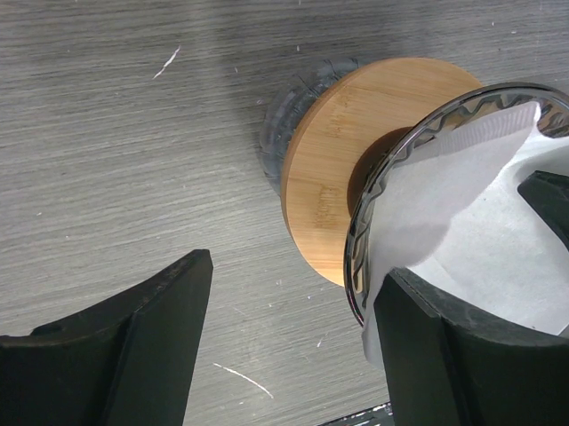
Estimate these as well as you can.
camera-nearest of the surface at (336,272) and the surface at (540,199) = the surface at (540,199)
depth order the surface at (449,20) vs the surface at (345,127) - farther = the surface at (449,20)
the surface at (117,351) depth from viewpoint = 7.3 centimeters
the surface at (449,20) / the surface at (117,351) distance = 29.7 centimeters
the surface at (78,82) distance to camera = 22.6 centimeters
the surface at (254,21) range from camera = 23.8 centimeters
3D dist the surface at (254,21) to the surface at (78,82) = 11.1 centimeters
